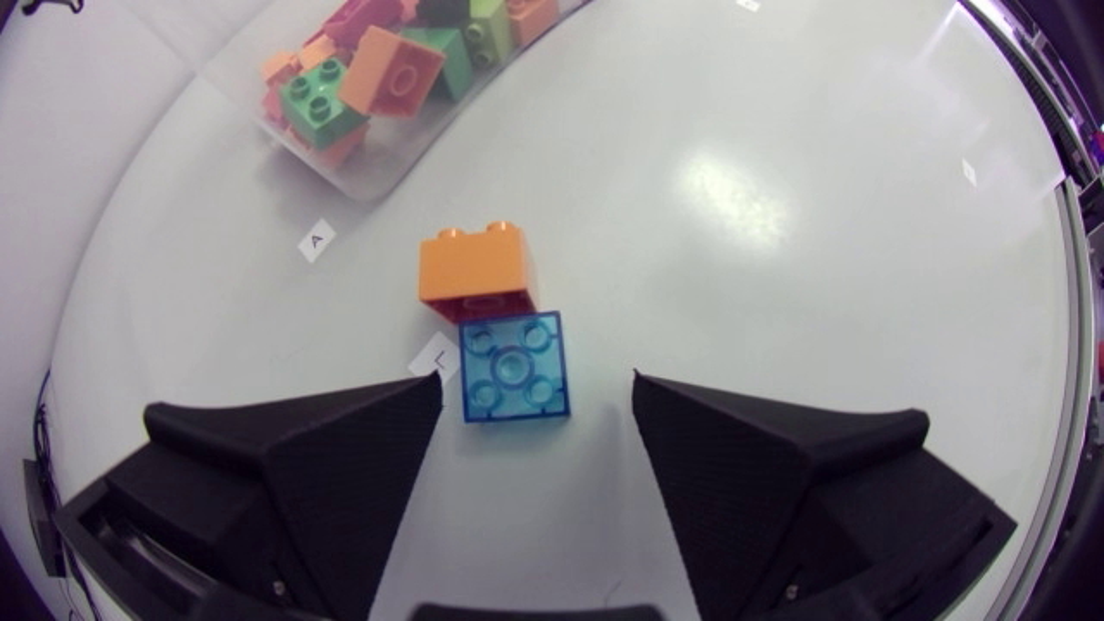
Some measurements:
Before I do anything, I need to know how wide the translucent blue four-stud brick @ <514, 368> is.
About 30 millimetres.

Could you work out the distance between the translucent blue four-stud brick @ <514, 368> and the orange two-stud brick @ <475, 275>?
About 29 millimetres.

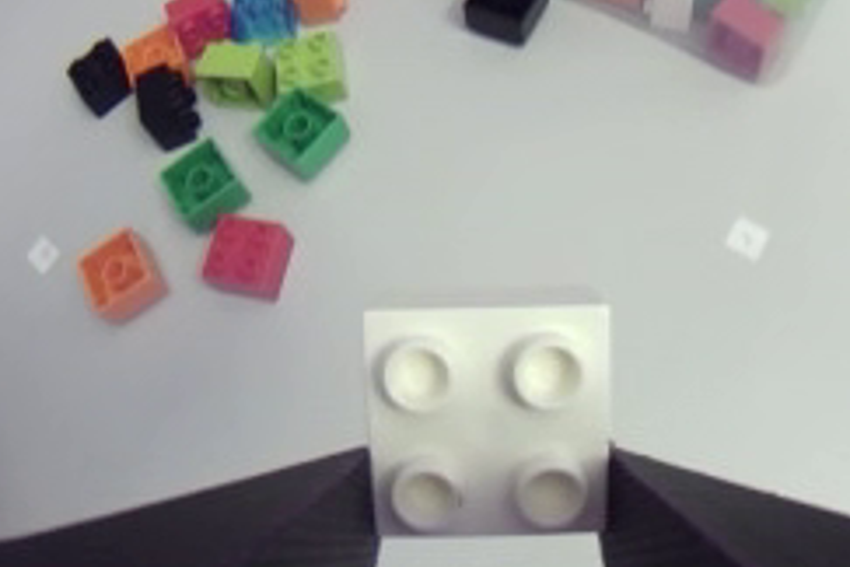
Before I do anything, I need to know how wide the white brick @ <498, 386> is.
About 30 millimetres.

